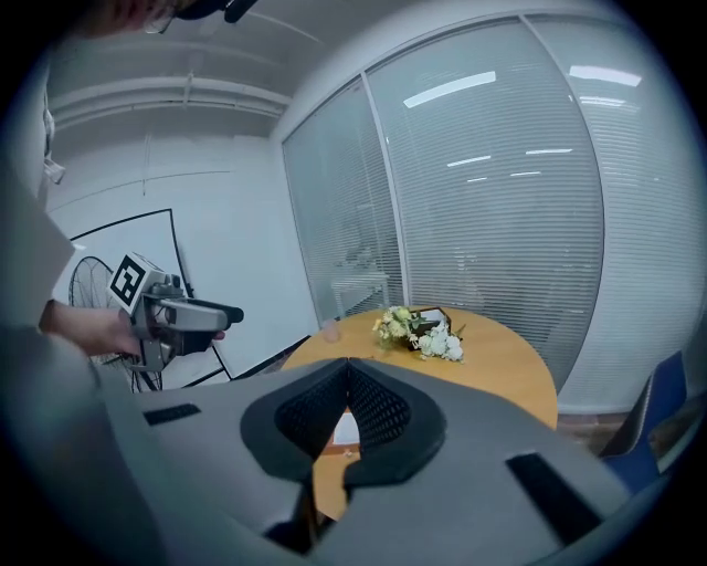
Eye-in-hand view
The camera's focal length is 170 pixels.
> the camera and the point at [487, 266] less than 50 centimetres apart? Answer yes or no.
no
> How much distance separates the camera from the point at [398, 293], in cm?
Roughly 112.3 centimetres.
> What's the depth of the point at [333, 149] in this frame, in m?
The depth is 1.087 metres.
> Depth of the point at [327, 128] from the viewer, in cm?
About 104.8 centimetres from the camera.
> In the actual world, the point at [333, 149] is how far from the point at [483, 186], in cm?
I get 106.2 centimetres.
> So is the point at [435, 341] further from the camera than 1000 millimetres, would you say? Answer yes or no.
no
